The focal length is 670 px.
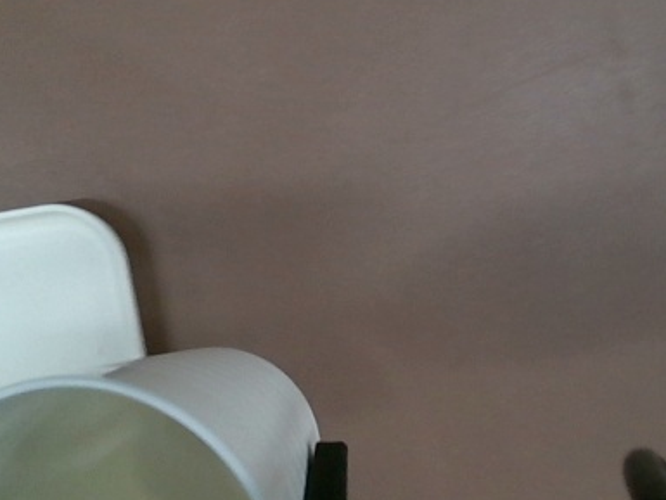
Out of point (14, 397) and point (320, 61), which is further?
point (320, 61)

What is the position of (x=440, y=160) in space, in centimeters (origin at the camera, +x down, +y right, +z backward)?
(-4.3, 5.1, -31.6)

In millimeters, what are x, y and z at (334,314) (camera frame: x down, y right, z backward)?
(31, 1, -326)

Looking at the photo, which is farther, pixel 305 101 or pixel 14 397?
pixel 305 101

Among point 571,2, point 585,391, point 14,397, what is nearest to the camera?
point 14,397

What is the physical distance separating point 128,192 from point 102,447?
0.496 ft

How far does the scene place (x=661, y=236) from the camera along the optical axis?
31.7cm

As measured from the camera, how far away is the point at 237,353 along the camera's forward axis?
21.7cm

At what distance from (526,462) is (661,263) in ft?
0.387

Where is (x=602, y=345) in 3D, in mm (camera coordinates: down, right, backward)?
(47, 132, -324)

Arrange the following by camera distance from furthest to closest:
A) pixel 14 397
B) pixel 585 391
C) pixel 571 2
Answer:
pixel 585 391 > pixel 571 2 > pixel 14 397

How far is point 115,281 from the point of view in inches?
12.74

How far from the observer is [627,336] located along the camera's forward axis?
0.323 metres

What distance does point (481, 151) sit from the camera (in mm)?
315

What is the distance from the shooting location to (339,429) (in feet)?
1.093

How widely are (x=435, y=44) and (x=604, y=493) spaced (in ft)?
0.777

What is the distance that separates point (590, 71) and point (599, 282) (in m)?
0.101

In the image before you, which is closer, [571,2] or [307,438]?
[307,438]

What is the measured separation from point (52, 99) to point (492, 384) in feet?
0.827

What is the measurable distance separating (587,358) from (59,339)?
0.844 feet

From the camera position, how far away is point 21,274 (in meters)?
0.325

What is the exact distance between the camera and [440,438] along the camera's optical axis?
332 mm

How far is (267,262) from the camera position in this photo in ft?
1.064
